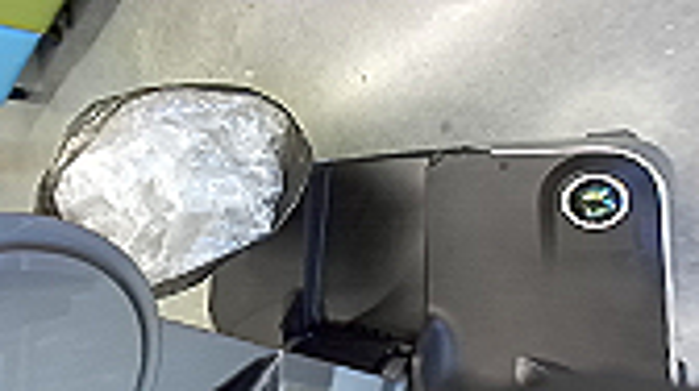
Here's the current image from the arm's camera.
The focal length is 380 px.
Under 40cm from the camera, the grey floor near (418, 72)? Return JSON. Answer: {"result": false}
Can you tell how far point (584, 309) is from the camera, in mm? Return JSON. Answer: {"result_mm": 368}
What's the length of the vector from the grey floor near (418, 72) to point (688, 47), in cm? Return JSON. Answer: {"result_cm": 40.9}
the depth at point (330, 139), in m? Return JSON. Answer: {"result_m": 0.867}
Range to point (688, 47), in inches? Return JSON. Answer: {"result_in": 21.0}
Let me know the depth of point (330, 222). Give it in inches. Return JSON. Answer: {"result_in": 23.3}
